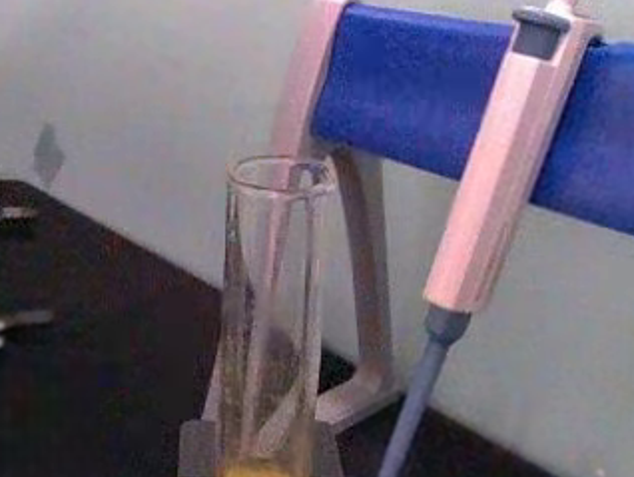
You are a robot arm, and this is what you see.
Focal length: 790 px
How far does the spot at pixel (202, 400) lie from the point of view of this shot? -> It's 52.9cm away.
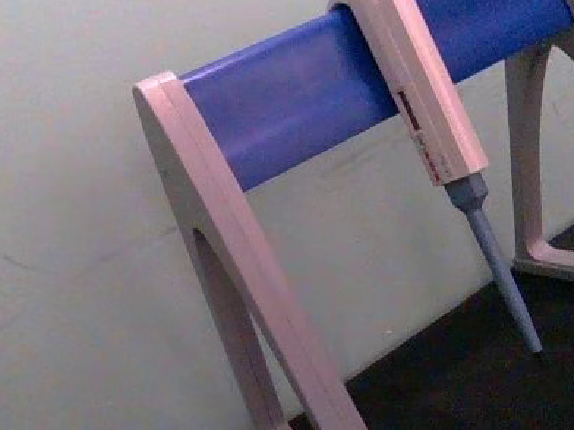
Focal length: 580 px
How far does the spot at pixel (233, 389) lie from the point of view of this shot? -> It's 41.6cm away.
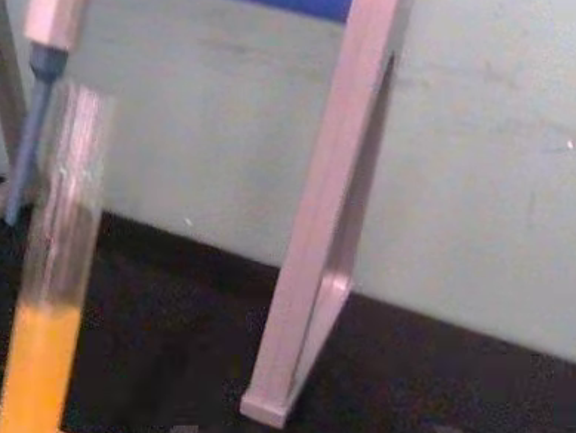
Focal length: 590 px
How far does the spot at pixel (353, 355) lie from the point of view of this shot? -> It's 38.3cm away.
